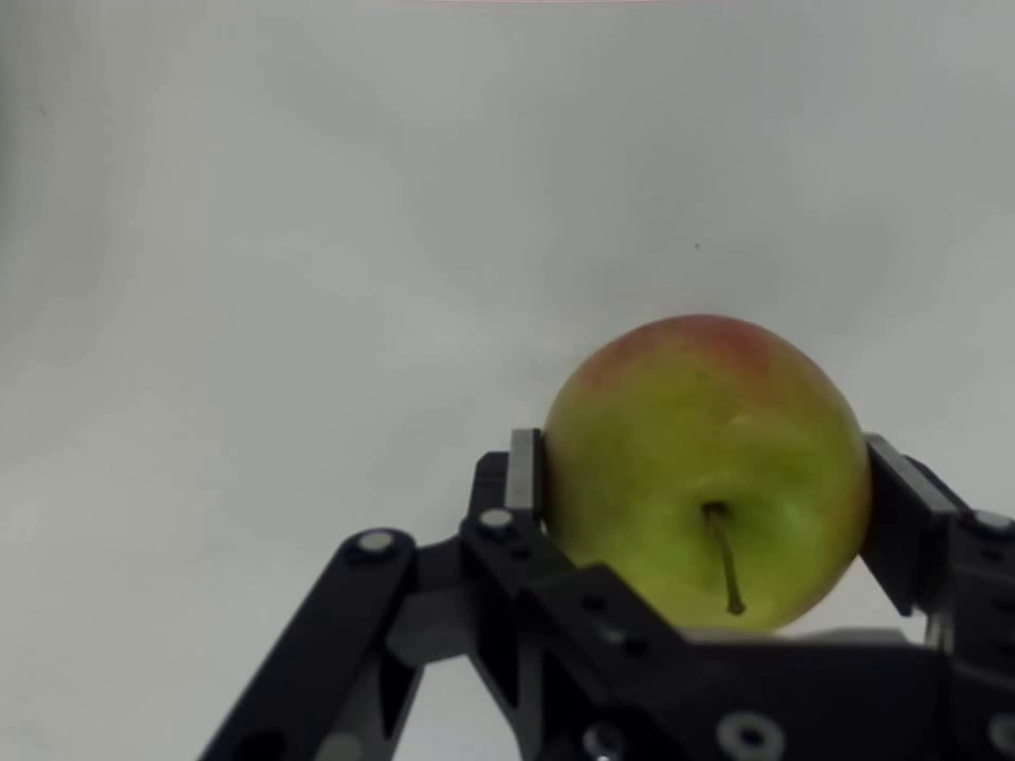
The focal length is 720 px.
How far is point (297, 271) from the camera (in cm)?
19.1
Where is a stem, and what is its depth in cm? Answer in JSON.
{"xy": [716, 508], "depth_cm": 13.8}
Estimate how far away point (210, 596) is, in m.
0.213
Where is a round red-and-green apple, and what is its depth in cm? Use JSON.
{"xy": [707, 456], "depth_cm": 13.3}
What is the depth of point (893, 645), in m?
0.088
